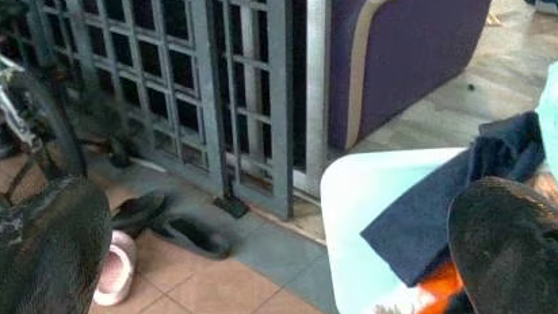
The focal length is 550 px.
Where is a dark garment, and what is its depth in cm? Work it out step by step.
Pixel: (409, 234)
Opposite edges: (386, 261), (538, 124)
Size in the image = √((538 − 386)² + (261 − 124)²) = 205 px
Actual size ≈ 12.1 cm
Depth = focal length × actual size / size in the image = 550 × 12.1 / 205 = 32.5 cm
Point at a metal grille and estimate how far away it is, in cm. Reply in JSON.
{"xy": [175, 49], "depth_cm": 124.3}
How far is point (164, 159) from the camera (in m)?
1.440
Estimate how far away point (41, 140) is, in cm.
135.0
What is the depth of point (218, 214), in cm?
132.8
